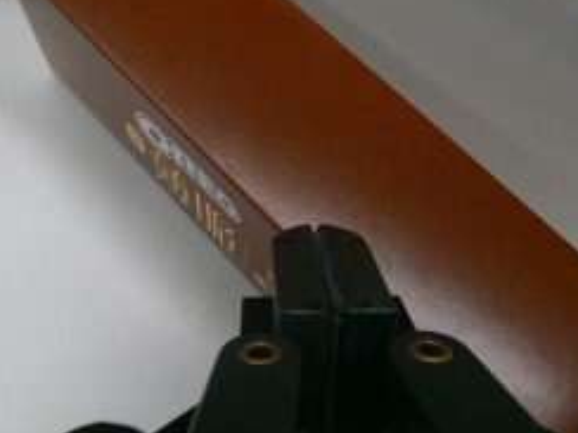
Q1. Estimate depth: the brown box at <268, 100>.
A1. 0.11 m.

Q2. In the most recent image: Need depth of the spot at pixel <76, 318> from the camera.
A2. 0.15 m.

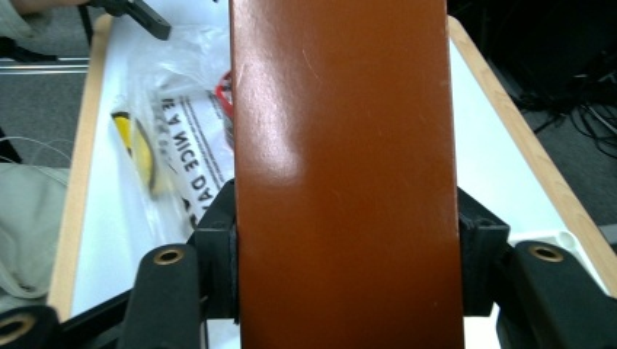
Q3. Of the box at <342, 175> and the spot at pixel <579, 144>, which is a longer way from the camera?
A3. The spot at pixel <579, 144>.

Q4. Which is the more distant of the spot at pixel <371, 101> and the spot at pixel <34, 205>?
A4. The spot at pixel <34, 205>.

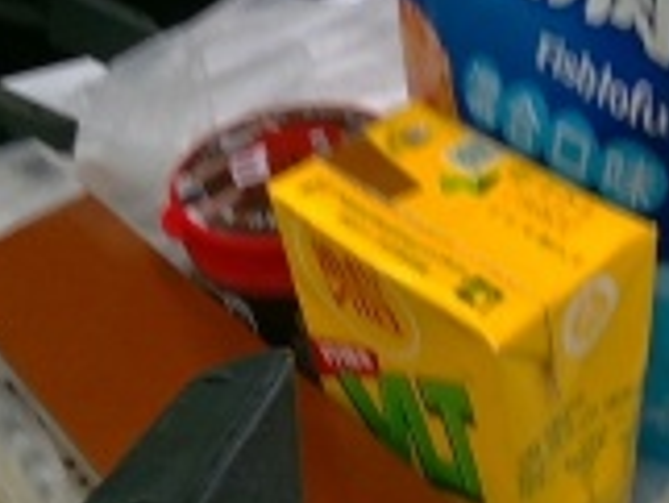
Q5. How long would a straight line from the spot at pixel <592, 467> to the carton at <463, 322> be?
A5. 0.06 m.

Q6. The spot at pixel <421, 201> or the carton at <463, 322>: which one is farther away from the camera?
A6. The spot at pixel <421, 201>.

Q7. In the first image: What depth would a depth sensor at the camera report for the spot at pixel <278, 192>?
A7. 0.10 m.

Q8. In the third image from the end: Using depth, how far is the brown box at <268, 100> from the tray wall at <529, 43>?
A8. 0.07 m.

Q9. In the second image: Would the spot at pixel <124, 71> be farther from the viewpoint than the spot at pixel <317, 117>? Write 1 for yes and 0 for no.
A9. 1

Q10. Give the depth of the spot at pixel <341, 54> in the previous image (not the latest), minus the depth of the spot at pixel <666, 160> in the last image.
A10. -0.09 m.

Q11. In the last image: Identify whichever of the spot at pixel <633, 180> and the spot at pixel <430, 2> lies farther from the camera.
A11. The spot at pixel <430, 2>.

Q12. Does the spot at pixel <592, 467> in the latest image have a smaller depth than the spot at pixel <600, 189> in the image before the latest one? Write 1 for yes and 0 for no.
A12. 1

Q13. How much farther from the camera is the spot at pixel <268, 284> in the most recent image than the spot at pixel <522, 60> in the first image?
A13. 0.09 m.

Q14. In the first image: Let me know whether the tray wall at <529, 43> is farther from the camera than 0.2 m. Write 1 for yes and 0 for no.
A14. 0

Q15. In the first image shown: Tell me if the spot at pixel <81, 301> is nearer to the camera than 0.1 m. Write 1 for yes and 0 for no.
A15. 0

